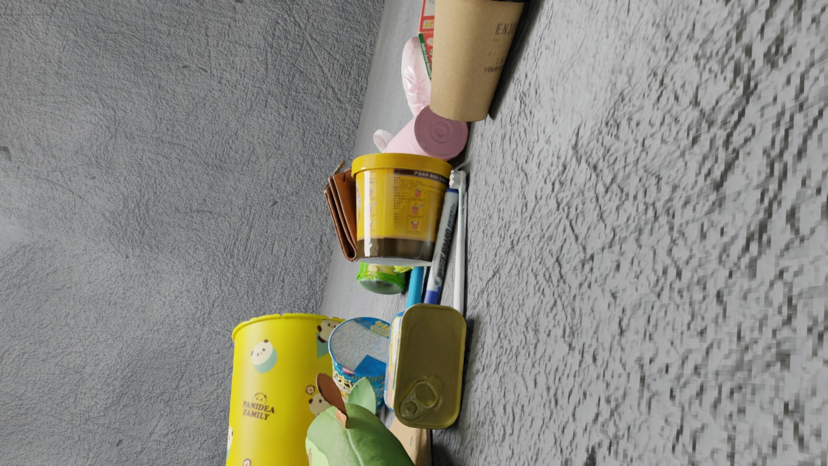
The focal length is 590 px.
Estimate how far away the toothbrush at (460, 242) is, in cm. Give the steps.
Edges: (458, 170), (461, 313)
Actual size across the line of sight ~ 14.2 cm
Size in the image = sqrt((461 - 458)**2 + (313 - 170)**2) = 143 px
Distance = focal length * actual size / size in the image = 590 * 14.2 / 143 = 58.6 cm
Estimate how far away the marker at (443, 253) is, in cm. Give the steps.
Edges: (454, 188), (431, 304)
Actual size across the line of sight ~ 12.8 cm
Size in the image = sqrt((454 - 431)**2 + (304 - 188)**2) = 118 px
Distance = focal length * actual size / size in the image = 590 * 12.8 / 118 = 64.0 cm
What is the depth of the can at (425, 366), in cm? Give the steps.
Edges: (430, 304), (420, 428)
Actual size across the line of sight ~ 11.2 cm
Size in the image = sqrt((430 - 420)**2 + (428 - 304)**2) = 124 px
Distance = focal length * actual size / size in the image = 590 * 11.2 / 124 = 53.3 cm
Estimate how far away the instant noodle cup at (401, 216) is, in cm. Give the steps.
Edges: (401, 153), (401, 265)
Actual size across the line of sight ~ 13.0 cm
Size in the image = 265 - 153 = 112 px
Distance = focal length * actual size / size in the image = 590 * 13.0 / 112 = 68.5 cm
